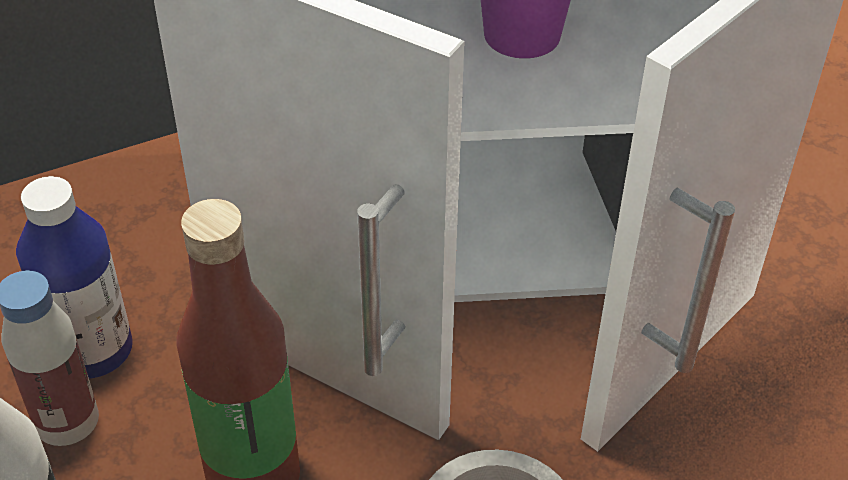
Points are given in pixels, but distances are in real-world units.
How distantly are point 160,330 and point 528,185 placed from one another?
30.1 centimetres

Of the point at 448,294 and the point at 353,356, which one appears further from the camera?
the point at 353,356

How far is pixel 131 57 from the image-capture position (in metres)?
1.110

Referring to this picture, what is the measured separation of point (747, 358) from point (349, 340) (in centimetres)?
28.1

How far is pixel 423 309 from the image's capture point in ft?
2.397

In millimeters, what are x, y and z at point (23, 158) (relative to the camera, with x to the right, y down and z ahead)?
(-361, -73, 1131)

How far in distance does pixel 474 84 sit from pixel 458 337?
0.595 ft

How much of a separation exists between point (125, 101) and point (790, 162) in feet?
2.009

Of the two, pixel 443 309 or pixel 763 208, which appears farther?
pixel 763 208

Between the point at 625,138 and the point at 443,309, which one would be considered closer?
the point at 443,309

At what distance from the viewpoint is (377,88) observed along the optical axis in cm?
62.9

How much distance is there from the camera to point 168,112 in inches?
46.08

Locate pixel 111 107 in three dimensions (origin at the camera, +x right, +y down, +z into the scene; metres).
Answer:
(-0.283, -0.120, 1.137)

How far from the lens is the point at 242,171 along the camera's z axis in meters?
0.738

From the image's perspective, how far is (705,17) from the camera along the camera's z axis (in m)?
0.609

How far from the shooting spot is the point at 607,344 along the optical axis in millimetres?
739

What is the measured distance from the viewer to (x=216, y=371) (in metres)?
0.679
